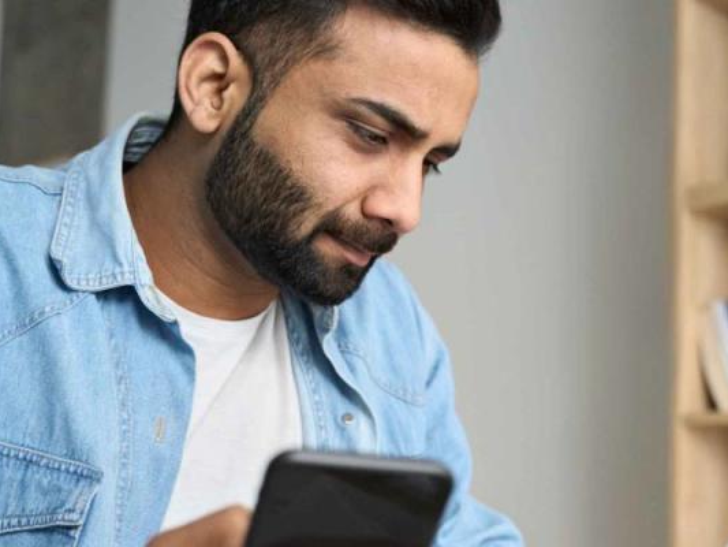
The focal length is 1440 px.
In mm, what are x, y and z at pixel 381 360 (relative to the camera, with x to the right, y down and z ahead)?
(20, 99, 1638)

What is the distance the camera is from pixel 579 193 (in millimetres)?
2951

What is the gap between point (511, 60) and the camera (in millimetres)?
3119

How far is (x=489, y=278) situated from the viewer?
310 cm

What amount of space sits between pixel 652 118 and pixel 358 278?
154cm

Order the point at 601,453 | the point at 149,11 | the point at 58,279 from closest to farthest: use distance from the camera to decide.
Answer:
1. the point at 58,279
2. the point at 601,453
3. the point at 149,11

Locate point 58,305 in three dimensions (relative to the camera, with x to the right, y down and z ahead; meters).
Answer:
(-0.29, 0.03, 1.38)

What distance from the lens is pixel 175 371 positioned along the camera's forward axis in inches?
57.0

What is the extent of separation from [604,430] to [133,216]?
1531 millimetres

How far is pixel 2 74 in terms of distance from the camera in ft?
14.9

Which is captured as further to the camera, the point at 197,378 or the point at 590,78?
the point at 590,78

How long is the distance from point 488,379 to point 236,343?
62.8 inches

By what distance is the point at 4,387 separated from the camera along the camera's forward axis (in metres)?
1.34

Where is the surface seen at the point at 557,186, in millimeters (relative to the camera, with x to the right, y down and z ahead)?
(406, -182, 2993)

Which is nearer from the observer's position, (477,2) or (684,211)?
(477,2)

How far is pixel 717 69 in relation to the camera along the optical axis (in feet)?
8.09

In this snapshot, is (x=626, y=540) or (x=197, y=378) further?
(x=626, y=540)

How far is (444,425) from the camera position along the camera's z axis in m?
1.68

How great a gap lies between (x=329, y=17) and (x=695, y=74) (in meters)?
1.12

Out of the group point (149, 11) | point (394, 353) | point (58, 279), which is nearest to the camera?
point (58, 279)

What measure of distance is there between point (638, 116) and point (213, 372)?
62.9 inches

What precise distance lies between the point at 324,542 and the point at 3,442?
64 cm

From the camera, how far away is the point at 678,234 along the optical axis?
2374mm
